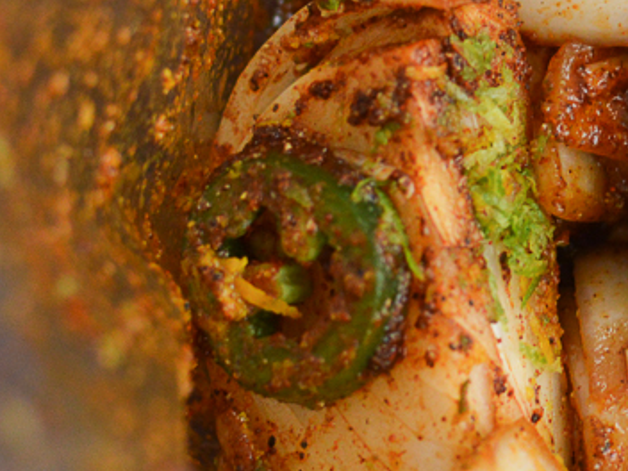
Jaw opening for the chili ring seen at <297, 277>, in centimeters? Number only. 2.5
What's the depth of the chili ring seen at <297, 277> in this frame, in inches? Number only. 5.8
